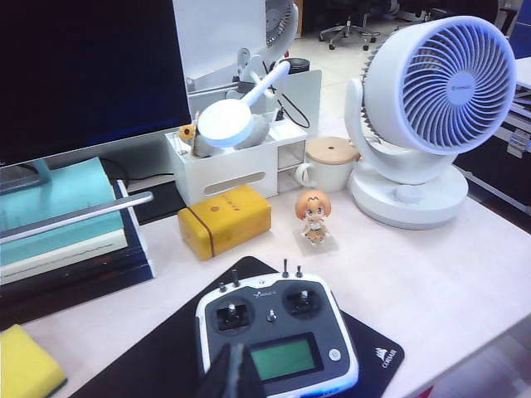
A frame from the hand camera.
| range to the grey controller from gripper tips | 0.360 m. |
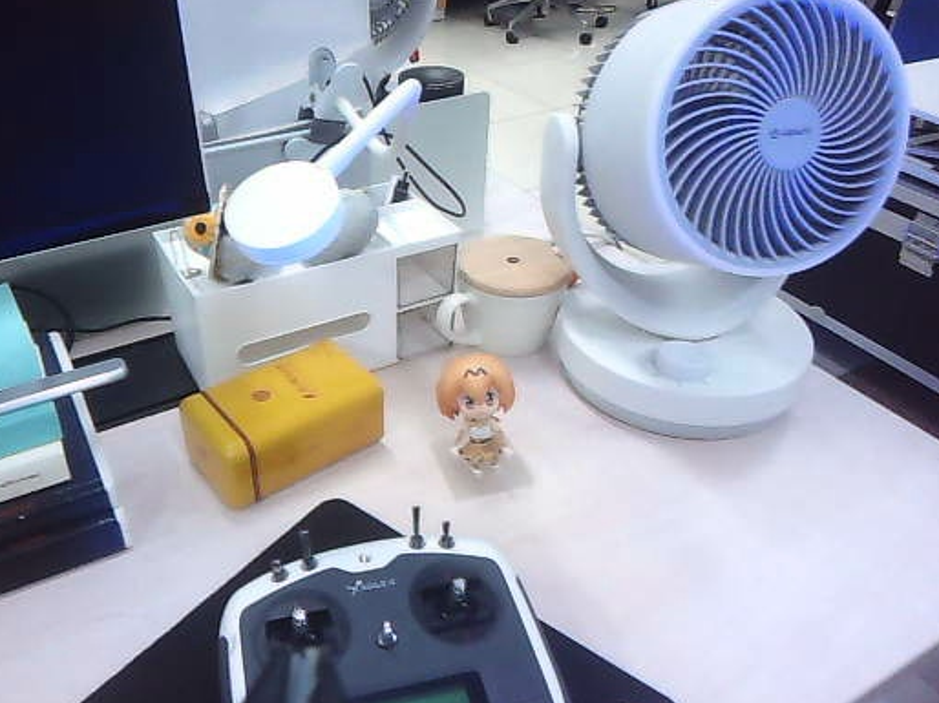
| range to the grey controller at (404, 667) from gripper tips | 0.369 m. |
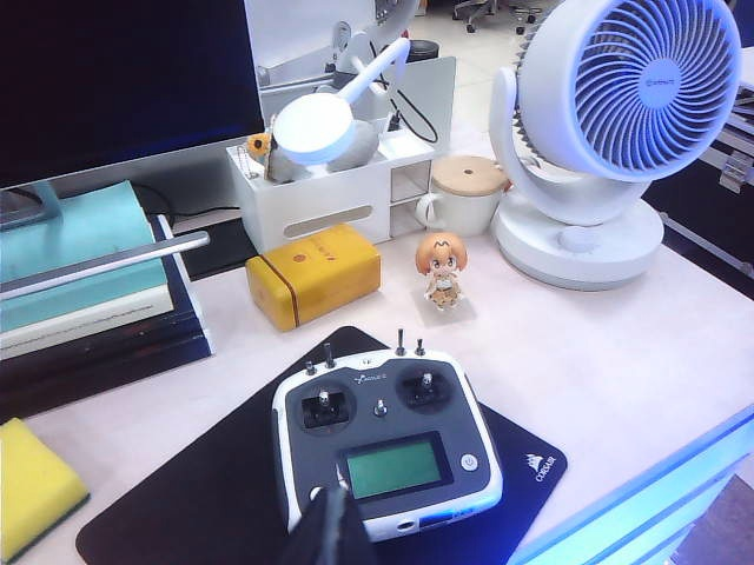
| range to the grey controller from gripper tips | 0.347 m. |
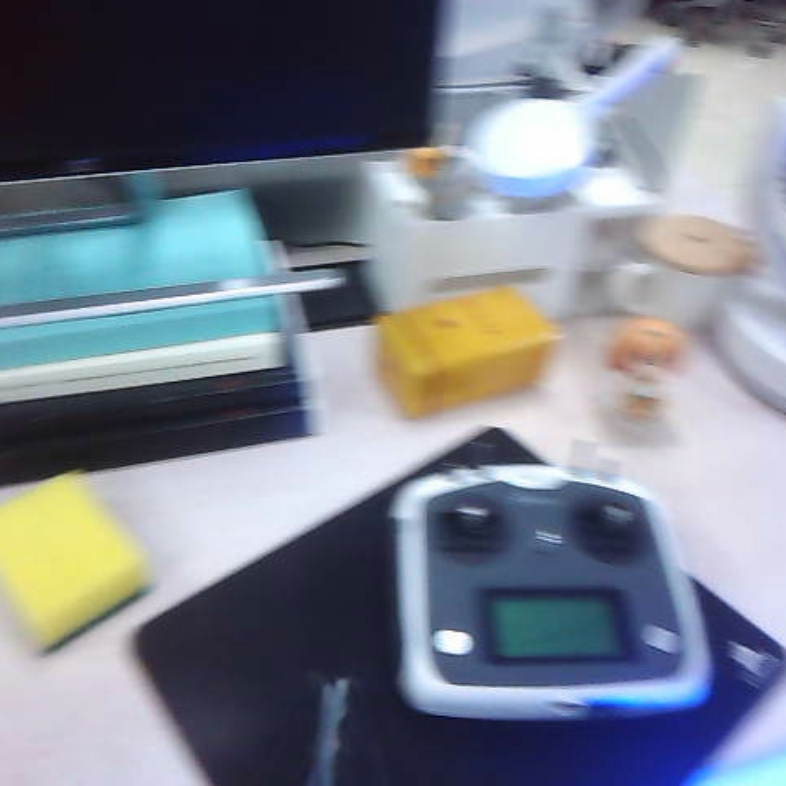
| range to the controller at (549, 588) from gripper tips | 0.359 m. |
